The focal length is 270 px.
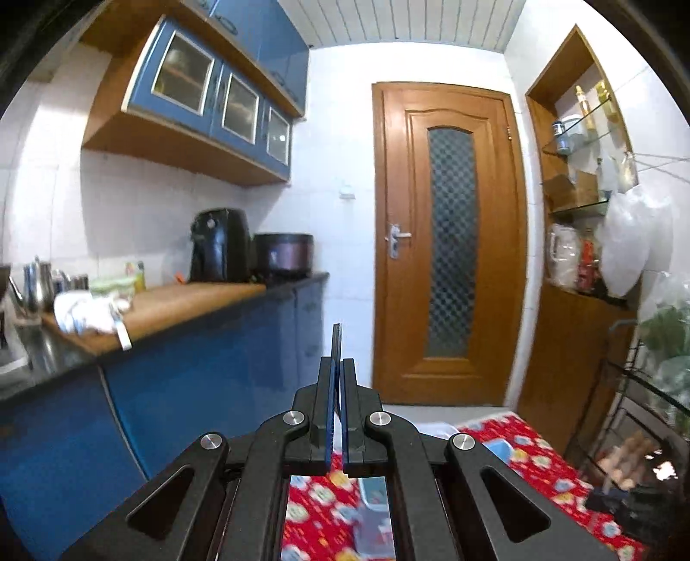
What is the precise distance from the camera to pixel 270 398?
0.901 meters

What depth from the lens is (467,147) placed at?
3.873 feet

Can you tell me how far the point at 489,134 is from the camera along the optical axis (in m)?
1.129

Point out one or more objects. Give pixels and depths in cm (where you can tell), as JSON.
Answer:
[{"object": "wooden door", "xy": [449, 241], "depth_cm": 130.1}, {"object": "metal fork", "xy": [335, 340]}]

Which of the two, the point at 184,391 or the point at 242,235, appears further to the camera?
the point at 242,235

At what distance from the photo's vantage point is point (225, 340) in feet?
2.121

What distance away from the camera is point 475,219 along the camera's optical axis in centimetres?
125.0

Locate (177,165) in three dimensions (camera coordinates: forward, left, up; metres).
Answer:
(0.899, 0.708, 0.568)

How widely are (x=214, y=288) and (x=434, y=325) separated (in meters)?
1.119

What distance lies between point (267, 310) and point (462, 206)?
43.46 inches

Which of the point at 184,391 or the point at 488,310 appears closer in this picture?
the point at 184,391

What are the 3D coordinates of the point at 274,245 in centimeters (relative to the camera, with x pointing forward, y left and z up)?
(118.8, 29.9, 23.0)

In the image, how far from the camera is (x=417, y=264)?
4.427 ft

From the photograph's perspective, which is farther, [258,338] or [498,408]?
[498,408]

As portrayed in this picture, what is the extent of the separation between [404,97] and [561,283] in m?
1.293

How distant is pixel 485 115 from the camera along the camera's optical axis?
110.7cm

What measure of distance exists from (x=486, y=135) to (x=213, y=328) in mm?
1595

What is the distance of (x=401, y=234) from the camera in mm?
1328
